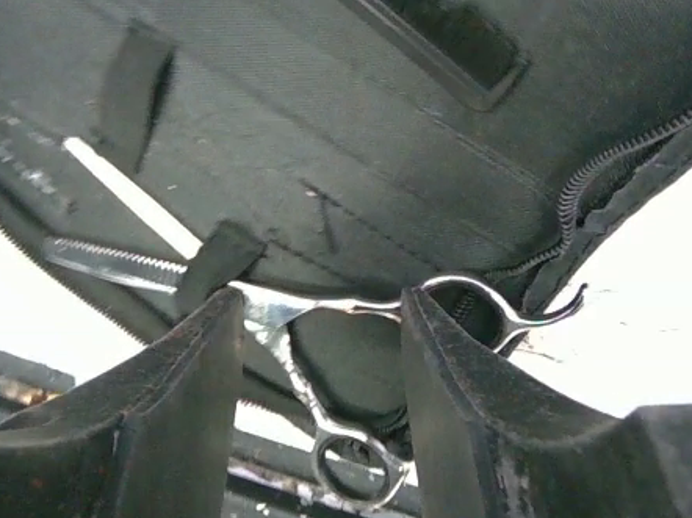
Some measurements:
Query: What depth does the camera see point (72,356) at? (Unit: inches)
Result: approx. 9.0 inches
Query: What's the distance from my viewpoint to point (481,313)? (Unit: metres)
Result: approx. 0.166 metres
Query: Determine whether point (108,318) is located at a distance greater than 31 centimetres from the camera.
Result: no
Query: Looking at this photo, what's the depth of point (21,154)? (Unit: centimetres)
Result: approx. 20.6 centimetres
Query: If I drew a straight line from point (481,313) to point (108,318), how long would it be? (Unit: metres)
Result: approx. 0.128 metres
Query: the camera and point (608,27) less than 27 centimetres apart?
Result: yes
